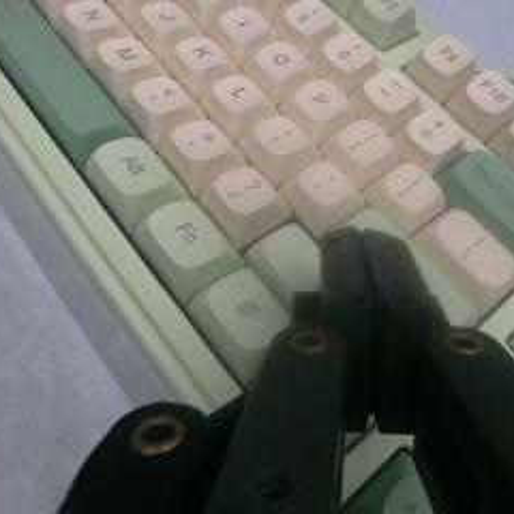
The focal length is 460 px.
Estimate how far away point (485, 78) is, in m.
0.144
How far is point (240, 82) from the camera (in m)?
0.133
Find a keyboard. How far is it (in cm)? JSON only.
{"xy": [215, 127], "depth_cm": 12.4}
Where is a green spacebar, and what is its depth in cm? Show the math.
Location: (76, 112)
Edges: (18, 87), (68, 47)
Size in the image = √((68 − 18)² + (87 − 47)²) = 64 px
Real size ≈ 1.7 cm
Depth = focal length × real size ÷ size in the image = 460 × 1.7 ÷ 64 = 12.2 cm
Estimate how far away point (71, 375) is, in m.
0.113
